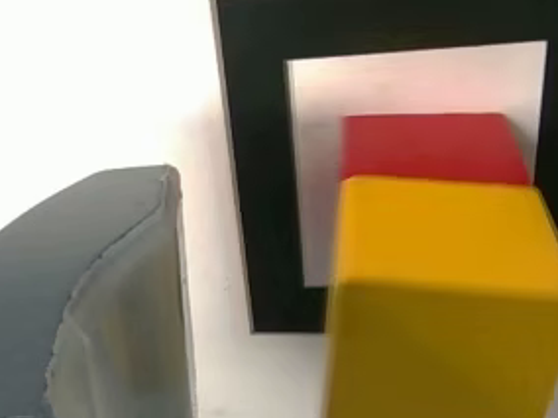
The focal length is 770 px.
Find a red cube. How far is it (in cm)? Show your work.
Pixel: (433, 148)
Opposite edges: (343, 142), (521, 150)
Size in the image = sqrt((521 - 343)^2 + (150 - 142)^2) = 178 px
Actual size ≈ 4.0 cm
Distance from the camera = focal length * actual size / size in the image = 770 * 4.0 / 178 = 17.3 cm
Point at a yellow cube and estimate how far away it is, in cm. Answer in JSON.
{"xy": [450, 313], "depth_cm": 13.2}
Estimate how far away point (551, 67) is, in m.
0.185
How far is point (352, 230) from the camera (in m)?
0.146
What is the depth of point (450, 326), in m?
0.133
